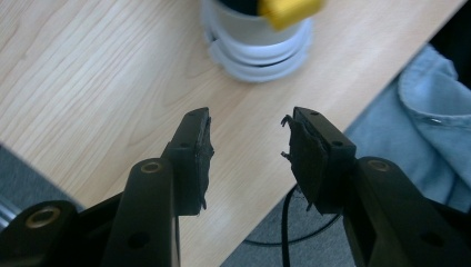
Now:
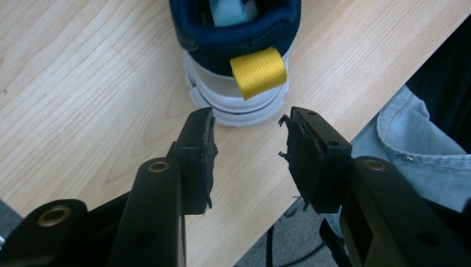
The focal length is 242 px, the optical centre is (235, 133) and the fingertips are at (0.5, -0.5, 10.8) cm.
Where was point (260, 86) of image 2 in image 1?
[294, 13]
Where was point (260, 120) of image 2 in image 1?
[283, 74]
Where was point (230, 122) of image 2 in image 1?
[252, 78]
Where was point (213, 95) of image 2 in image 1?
[235, 46]
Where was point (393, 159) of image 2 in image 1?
[417, 124]
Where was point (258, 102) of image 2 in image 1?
[283, 51]
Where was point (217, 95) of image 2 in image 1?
[239, 45]
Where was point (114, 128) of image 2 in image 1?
[134, 90]
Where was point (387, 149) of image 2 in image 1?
[410, 113]
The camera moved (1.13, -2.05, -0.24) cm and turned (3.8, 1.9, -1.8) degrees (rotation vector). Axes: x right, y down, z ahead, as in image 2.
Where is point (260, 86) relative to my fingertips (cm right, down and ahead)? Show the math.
Same point in image 1: (294, 13)
Lens distortion: small
Without the rotation = (294, 13) rotated by (-3.8, -1.9, 1.8) degrees = (287, 35)
Shift in y = 35 − 86 = -51 px
Pixels from centre = 35 − 133 = -98 px
Depth = (focal length × move down − pixels from centre × move ahead) / shift = (242 × (-2.05) − (-98) × (-0.24)) / (-51) = (-496.1 − 23.52) / (-51) = -519.62 / (-51) = 10.2 cm
Right of the camera = (x − centre x) × depth / focal length = (260 − 235) × 10.2 / 242 = 1.1 cm
Down from the camera = (y − centre y) × depth / focal length = (86 − 133) × 10.2 / 242 = -2.0 cm
From the fingertips = (right, down, depth) − fingertips = (1.1, -2.0, 10.2) − (0.5, -0.5, 10.8) = (0.6, -1.5, -0.6) cm
Between the fingers? maybe
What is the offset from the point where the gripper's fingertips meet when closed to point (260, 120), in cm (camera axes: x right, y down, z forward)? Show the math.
Same point in image 1: (283, 74)
Lens distortion: small
Without the rotation = (283, 74) rotated by (-3.8, -1.9, 1.8) degrees = (276, 92)
Shift in y = 92 − 120 = -28 px
Pixels from centre = 92 − 133 = -41 px
Depth = (focal length × move down − pixels from centre × move ahead) / shift = (242 × (-2.05) − (-41) × (-0.24)) / (-28) = (-496.1 − 9.84) / (-28) = -505.94 / (-28) = 18.1 cm
Right of the camera = (x − centre x) × depth / focal length = (260 − 235) × 18.1 / 242 = 1.9 cm
Down from the camera = (y − centre y) × depth / focal length = (120 − 133) × 18.1 / 242 = -1.0 cm
From the fingertips = (right, down, depth) − fingertips = (1.9, -1.0, 18.1) − (0.5, -0.5, 10.8) = (1.4, -0.5, 7.3) cm
Between the fingers? no
